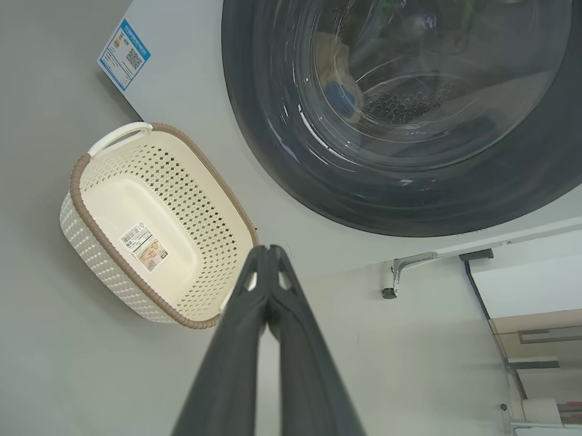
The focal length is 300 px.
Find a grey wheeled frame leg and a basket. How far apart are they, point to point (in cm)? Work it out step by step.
Grey wheeled frame leg: at (392, 291), depth ≈ 124.4 cm
Basket: at (158, 229), depth ≈ 55.3 cm
Difference across the image ≈ 79.6 cm
Depth difference = 124.4 - 55.3 = 69.1 cm
Total distance = sqrt(difference across the image^2 + depth difference^2) = sqrt(79.6^2 + 69.1^2) = 105.4 cm
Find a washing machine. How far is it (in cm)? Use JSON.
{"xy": [492, 162], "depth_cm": 36.1}
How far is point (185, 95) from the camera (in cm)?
48.7
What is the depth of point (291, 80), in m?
0.42
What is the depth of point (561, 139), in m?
0.31
